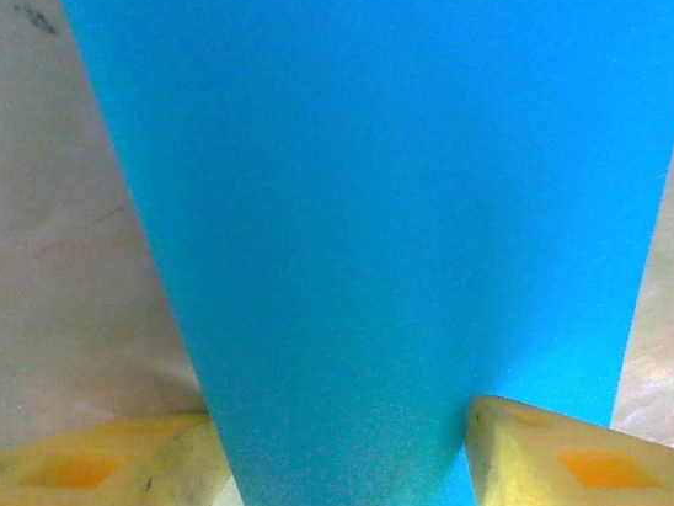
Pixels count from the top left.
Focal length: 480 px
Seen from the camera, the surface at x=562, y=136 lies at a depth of 7.0 centimeters.
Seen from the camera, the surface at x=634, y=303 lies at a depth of 9.7 centimeters.
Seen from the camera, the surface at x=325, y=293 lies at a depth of 7.0 centimeters.
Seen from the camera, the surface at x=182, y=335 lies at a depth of 7.1 centimeters.
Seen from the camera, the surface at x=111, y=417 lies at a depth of 7.8 centimeters.
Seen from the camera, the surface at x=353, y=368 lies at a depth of 7.8 centimeters.
